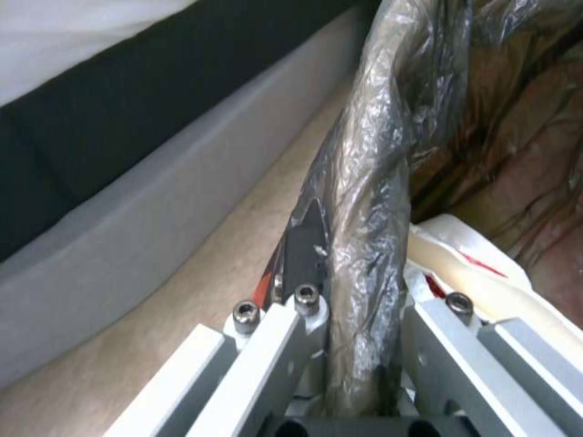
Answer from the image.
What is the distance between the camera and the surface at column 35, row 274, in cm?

~40.8cm

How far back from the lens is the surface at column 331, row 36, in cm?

~72.5cm

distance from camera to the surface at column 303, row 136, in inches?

~30.4in

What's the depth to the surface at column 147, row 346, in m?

~0.548m

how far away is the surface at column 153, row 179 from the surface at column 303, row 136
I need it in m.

~0.406m

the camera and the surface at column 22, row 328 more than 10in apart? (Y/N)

Y

